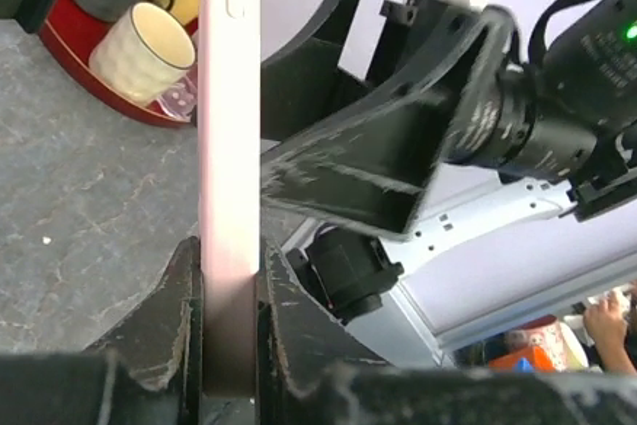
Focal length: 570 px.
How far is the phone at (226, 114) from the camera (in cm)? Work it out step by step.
True size ≈ 1.3 cm
Endpoints: (198, 114), (259, 114)
Apparent size = 259 − 198 = 61 px
Distance from the camera = focal length × true size ÷ apparent size = 570 × 1.3 ÷ 61 = 12.1 cm
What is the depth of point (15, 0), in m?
0.32
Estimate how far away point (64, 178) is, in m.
0.52
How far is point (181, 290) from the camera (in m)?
0.11
